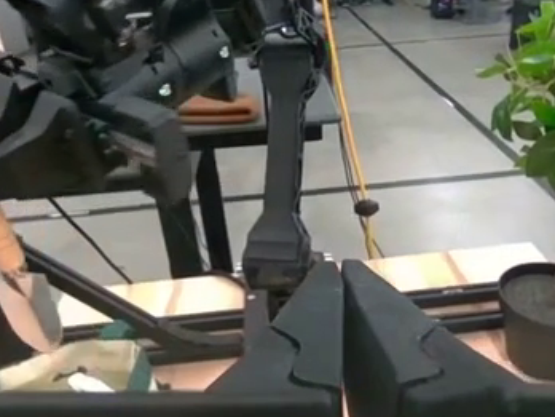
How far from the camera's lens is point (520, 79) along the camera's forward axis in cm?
46.0

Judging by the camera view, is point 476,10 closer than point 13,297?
No

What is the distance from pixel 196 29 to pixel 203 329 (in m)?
0.467

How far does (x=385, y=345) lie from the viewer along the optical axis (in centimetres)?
7.1

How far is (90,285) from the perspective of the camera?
61.9 centimetres

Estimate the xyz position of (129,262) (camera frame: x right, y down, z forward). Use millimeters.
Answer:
(-683, 250, 2417)

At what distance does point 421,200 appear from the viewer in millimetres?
2735

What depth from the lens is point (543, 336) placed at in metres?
0.552

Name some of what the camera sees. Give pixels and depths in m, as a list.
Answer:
- wooden-handled trowel (24, 296): 0.321 m

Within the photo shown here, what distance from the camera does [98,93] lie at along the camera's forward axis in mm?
296

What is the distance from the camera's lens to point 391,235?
2.469 meters

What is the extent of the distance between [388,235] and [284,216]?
1.922 m

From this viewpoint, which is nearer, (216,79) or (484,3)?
(216,79)

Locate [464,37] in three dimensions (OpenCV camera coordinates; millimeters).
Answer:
(2148, -1956, 5814)

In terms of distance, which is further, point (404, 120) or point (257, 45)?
point (404, 120)

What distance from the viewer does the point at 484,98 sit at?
4.039 meters

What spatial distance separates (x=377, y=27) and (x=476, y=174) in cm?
382.4

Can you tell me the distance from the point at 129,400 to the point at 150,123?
0.232 meters
